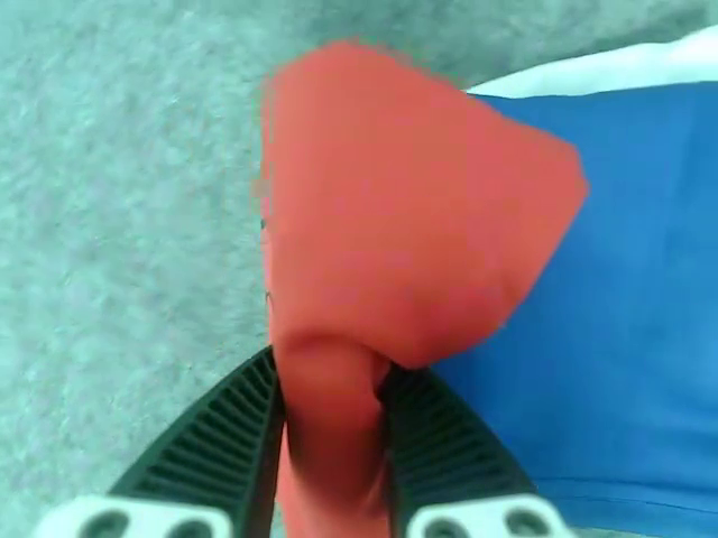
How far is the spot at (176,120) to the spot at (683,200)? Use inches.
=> 8.6 inches.
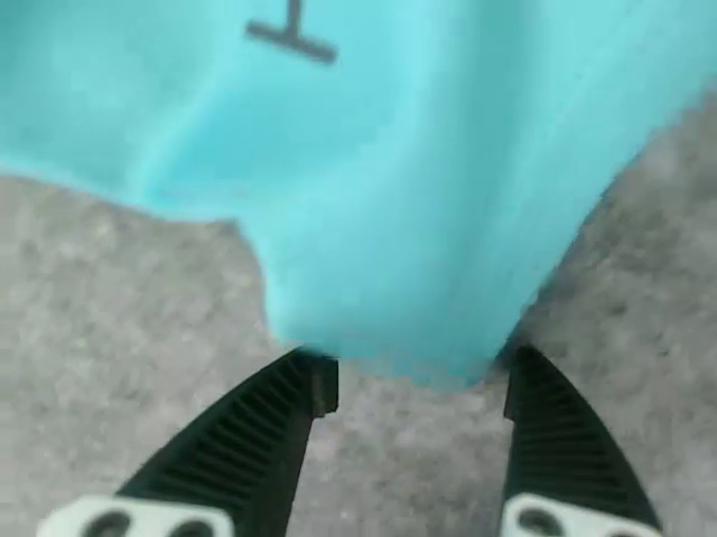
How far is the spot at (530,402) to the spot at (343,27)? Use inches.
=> 3.2 inches.
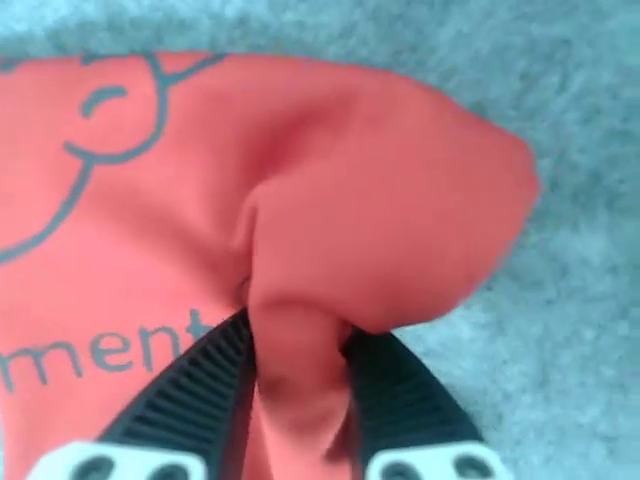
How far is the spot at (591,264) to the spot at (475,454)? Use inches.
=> 2.8 inches.
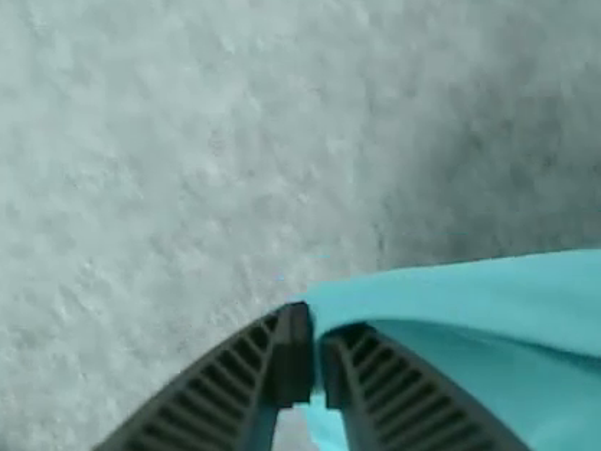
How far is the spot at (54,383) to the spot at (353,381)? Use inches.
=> 9.5 inches.
